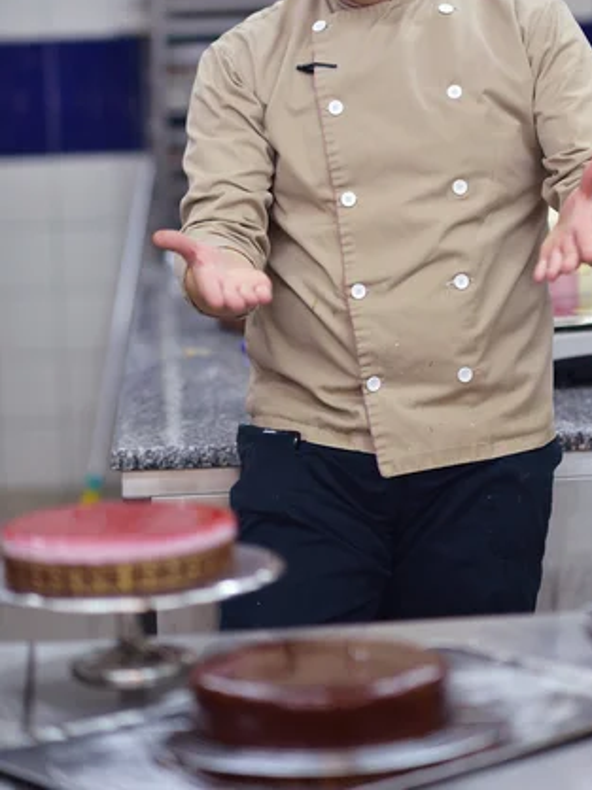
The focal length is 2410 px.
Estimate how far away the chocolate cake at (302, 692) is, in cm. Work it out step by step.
Edges: (191, 690), (445, 690)
Real span ~ 26.1 cm
Span in the image = 445 - 191 = 254 px
Distance = focal length * real span / span in the image = 2410 * 26.1 / 254 = 247.6 cm
